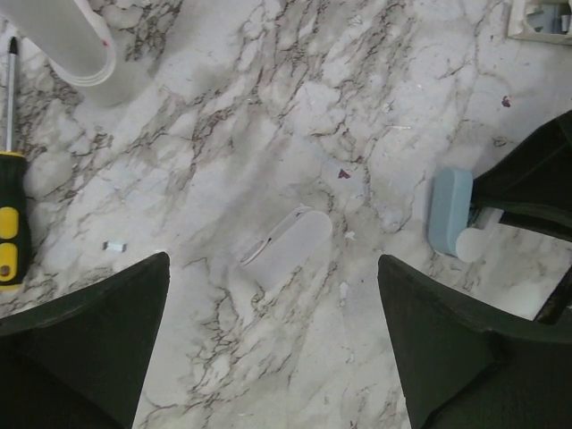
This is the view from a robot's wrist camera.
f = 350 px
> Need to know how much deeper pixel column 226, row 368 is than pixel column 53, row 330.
About 17.9 cm.
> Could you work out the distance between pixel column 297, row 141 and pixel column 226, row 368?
Straight line: 17.4 cm.
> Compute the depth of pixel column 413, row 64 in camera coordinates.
Maybe 27.0 cm.
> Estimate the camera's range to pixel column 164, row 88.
Its depth is about 23.9 cm.
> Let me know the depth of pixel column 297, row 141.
25.7 cm or so.
